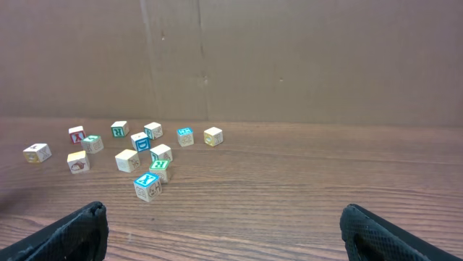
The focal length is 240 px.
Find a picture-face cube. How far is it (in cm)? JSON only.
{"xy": [127, 159], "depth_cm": 43.3}
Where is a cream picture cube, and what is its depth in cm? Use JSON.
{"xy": [213, 133], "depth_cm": 51.4}
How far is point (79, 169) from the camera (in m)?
0.450
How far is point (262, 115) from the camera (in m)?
0.625
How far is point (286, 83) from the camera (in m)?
0.579
